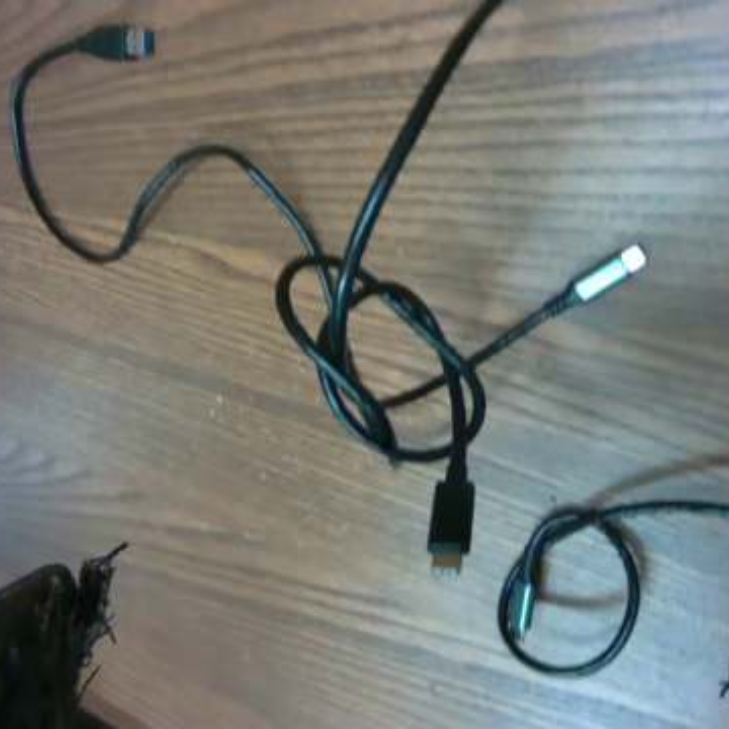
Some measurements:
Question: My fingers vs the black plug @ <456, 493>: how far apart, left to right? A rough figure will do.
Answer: Right by 10 millimeters.

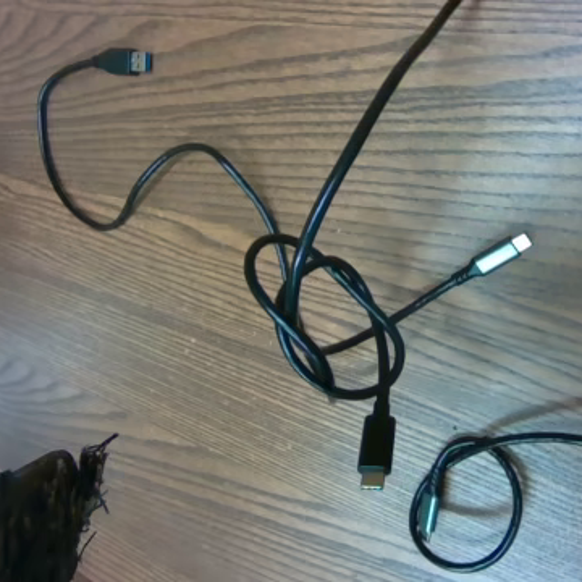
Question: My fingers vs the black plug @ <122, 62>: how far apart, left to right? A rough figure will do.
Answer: Left by 153 millimeters.

